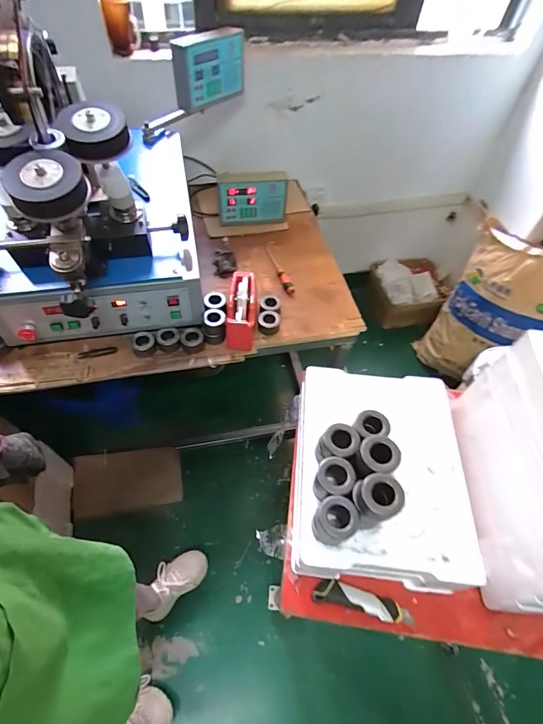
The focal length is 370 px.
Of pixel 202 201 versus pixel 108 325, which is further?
pixel 202 201

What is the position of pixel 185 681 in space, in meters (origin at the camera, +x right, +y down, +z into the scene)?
(-0.259, 0.948, 1.033)

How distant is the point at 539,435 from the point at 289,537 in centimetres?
44.1

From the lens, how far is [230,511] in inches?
52.41

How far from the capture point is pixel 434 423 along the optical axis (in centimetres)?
73.1

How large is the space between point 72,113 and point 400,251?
154.9 cm

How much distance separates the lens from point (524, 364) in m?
0.602

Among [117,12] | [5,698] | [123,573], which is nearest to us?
[5,698]

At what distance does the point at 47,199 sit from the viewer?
0.644 metres

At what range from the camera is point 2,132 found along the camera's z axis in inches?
27.38

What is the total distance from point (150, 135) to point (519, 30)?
49.36 inches

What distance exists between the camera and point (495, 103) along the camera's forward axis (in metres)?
1.515

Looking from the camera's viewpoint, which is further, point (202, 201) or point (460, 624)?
point (202, 201)

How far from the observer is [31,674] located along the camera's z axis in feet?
1.341

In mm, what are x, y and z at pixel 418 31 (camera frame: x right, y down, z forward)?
(468, -1065, 1268)

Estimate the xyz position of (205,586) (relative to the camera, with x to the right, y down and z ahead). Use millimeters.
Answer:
(-224, 752, 1183)

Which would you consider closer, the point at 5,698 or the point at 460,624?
the point at 5,698

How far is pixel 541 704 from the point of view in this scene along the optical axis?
41.31 inches

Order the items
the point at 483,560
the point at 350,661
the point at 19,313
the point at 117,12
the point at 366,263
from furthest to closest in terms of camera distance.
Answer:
the point at 366,263 → the point at 350,661 → the point at 117,12 → the point at 19,313 → the point at 483,560

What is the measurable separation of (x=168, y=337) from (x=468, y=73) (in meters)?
1.444

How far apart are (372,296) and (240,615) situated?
150.3cm

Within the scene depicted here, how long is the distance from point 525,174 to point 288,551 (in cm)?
197.1

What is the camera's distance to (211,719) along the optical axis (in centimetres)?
100.8
